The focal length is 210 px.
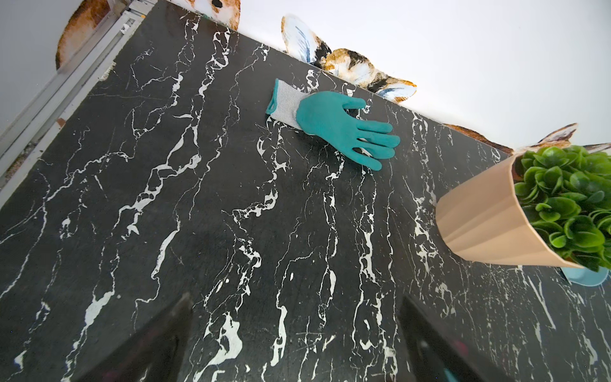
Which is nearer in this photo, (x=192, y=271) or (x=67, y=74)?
(x=192, y=271)

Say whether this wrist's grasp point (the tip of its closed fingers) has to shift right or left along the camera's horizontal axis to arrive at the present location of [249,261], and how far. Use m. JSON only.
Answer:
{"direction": "left", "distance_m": 0.058}

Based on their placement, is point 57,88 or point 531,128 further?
point 531,128

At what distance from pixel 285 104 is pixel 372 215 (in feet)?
0.695

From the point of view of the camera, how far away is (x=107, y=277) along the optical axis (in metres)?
0.206

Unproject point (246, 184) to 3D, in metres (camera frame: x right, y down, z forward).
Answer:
(-0.068, -0.003, 0.281)

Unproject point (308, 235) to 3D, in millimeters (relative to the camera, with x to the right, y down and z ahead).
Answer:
(12, 60, 282)

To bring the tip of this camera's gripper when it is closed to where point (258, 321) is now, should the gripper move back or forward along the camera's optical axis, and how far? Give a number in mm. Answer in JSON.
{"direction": "forward", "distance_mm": 136}

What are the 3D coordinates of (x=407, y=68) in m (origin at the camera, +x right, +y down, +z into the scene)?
(0.212, -0.215, 0.414)

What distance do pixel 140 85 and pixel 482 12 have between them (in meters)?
0.515

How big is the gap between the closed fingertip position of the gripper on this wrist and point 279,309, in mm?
168

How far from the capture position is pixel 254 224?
0.266 meters

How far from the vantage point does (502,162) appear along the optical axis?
0.930ft

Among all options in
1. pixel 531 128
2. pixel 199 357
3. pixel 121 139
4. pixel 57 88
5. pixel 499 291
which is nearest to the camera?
pixel 199 357

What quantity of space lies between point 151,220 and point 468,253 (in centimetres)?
42.7

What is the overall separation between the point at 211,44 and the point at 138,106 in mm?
154

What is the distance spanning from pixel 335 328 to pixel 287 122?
0.890 ft

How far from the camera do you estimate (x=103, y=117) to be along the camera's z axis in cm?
25.6

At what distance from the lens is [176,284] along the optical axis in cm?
22.1

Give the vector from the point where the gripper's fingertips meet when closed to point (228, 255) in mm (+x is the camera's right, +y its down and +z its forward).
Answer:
(-81, 23, 150)

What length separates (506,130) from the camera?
493mm

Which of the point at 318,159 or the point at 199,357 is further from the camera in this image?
the point at 318,159

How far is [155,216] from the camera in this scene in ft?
0.774

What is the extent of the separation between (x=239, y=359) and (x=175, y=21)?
17.76 inches

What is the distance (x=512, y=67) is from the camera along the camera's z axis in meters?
0.386

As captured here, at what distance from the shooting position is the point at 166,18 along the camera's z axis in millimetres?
337

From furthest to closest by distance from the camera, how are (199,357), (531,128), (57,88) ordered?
1. (531,128)
2. (57,88)
3. (199,357)
